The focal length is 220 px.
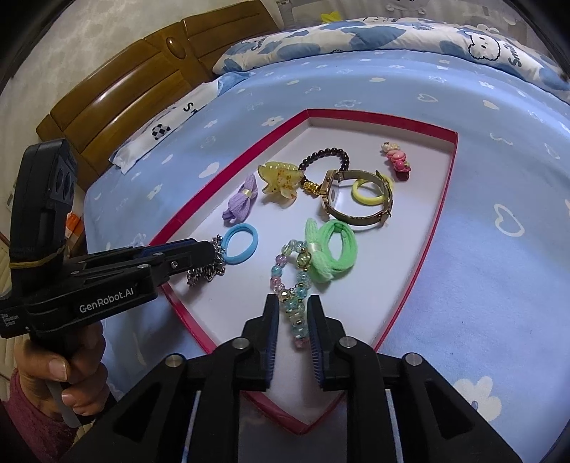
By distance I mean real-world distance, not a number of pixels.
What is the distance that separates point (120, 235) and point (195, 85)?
1.130 meters

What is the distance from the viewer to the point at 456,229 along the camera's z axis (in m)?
0.132

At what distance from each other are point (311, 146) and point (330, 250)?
16.6cm

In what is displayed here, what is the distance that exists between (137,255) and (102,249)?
0.287 metres

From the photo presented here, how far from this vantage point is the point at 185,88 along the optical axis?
90.6cm

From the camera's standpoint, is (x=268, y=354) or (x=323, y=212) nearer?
(x=268, y=354)

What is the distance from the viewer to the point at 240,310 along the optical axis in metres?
0.154

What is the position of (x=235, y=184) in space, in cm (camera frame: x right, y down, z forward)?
(-6.3, -7.0, 24.6)

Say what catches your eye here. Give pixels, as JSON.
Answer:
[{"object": "pastel bead bracelet", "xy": [294, 296]}]

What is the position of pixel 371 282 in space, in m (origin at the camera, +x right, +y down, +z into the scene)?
(0.054, 0.025, 0.134)

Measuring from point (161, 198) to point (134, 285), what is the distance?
27.3 cm

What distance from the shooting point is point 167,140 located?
59.4cm

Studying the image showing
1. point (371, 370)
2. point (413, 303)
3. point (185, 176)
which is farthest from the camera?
point (185, 176)

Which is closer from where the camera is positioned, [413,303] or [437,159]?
[413,303]

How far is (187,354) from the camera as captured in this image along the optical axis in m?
0.139

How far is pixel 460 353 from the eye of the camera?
8.6 cm

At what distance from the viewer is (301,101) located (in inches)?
14.66

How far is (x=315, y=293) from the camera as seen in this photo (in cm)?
14.3
